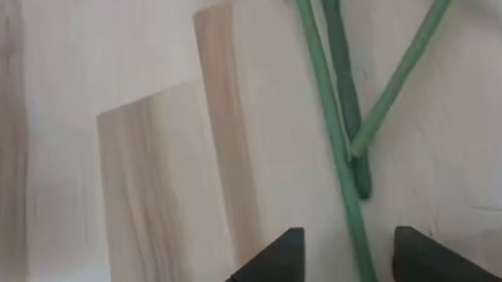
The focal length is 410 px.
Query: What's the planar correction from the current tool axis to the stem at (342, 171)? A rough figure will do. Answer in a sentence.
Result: The planar move that aligns the end effector with the stem at (342, 171) is 2 millimetres to the left and 18 millimetres up.
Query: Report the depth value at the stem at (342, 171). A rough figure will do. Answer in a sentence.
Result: Relative to the camera, the stem at (342, 171) sits at a depth of 107 millimetres.
